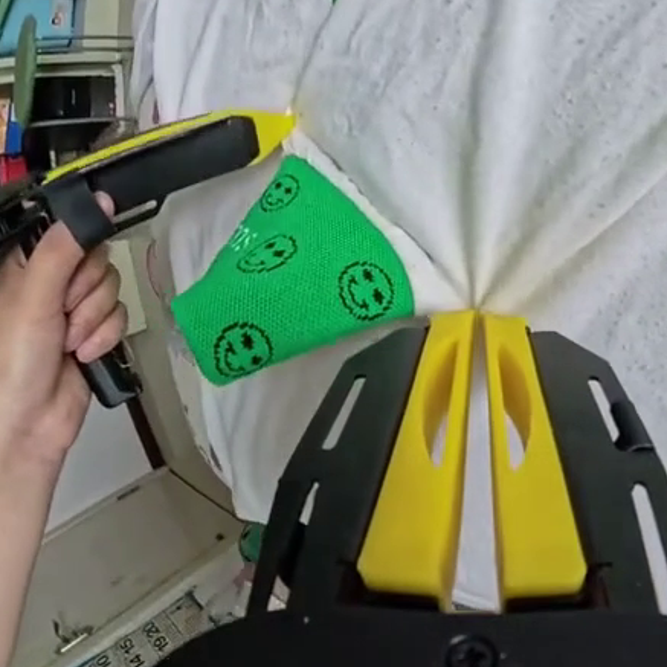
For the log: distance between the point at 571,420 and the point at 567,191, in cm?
Close to 9.8 cm.

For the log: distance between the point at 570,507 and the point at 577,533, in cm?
Close to 0.5 cm.

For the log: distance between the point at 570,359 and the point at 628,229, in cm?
Close to 7.1 cm.

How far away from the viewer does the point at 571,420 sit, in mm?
The depth is 75 mm.

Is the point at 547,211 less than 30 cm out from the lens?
Yes

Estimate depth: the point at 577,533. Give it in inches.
Somewhere near 2.2 in.

